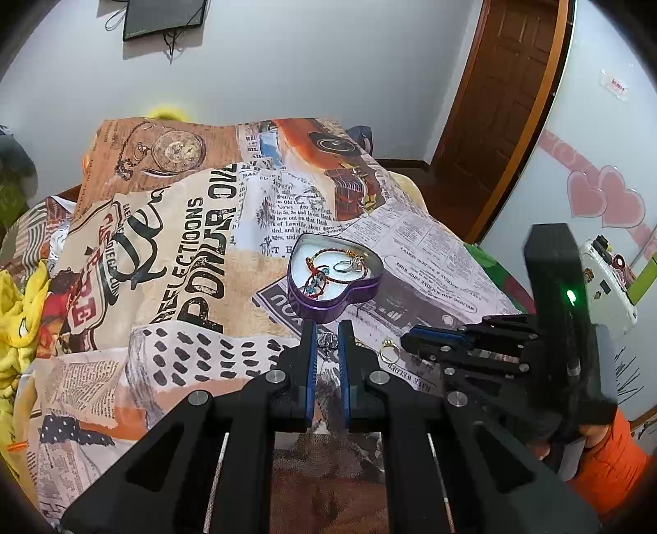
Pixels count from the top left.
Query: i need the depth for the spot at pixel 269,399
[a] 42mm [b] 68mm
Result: b
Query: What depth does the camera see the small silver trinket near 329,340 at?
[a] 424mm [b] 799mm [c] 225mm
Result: c
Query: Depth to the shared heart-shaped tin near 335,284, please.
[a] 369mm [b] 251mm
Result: b
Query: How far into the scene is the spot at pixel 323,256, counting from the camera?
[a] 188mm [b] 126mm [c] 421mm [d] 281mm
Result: d
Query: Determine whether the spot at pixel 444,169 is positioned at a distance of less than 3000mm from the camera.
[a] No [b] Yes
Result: b
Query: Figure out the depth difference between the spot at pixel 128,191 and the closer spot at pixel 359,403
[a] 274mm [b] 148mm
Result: a
